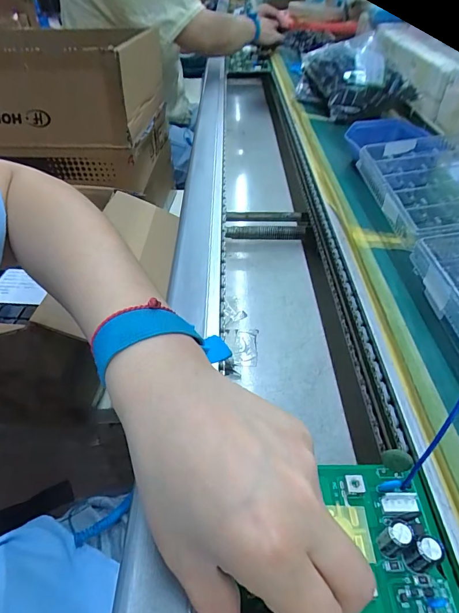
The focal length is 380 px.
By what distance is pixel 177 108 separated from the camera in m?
1.17

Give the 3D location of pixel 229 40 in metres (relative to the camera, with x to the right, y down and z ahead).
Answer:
(0.001, -0.700, 0.992)

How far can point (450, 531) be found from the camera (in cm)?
20.6

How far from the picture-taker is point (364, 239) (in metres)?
0.39

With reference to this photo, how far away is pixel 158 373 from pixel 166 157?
73.5 centimetres

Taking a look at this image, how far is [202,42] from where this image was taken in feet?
2.96

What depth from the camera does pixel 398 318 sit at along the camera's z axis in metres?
0.30

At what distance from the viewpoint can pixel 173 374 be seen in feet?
0.56

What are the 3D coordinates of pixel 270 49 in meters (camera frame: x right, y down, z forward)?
(0.124, -0.774, 1.137)

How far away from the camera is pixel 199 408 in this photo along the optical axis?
0.520 feet

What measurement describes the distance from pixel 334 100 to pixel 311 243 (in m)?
0.31

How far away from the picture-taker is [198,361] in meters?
0.18

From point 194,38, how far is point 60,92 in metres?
0.44

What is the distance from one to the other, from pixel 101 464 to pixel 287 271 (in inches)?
18.26

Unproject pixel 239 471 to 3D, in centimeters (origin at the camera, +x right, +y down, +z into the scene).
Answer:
(0.4, 6.2, 14.2)

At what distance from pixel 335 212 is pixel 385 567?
1.173 ft

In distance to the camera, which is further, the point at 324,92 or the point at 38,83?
the point at 324,92

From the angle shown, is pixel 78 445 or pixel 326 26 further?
pixel 326 26

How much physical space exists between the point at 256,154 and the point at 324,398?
858 millimetres

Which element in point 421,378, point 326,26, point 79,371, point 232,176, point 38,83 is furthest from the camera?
point 326,26

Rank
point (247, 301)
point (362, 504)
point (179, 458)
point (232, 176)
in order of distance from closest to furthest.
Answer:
point (179, 458)
point (362, 504)
point (247, 301)
point (232, 176)

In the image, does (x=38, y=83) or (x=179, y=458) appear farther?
(x=38, y=83)

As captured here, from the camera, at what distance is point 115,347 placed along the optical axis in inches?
6.87
